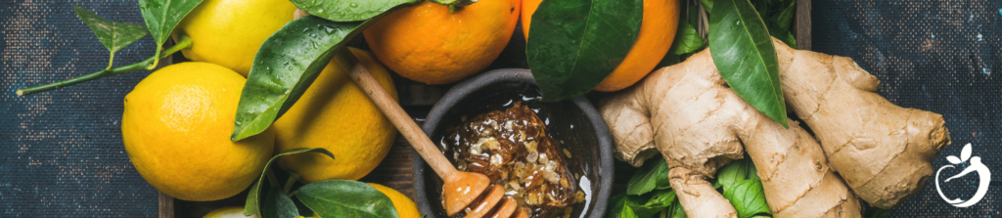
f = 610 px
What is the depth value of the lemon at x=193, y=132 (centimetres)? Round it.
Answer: 29 centimetres.
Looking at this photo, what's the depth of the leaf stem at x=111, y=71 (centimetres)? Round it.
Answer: 30 centimetres.
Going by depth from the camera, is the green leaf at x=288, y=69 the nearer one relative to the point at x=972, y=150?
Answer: Yep.
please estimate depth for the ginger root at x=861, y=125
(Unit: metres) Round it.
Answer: 0.29 metres.
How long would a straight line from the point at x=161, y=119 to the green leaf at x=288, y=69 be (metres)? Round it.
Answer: 0.06 metres.
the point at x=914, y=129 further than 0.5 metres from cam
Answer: Nope.
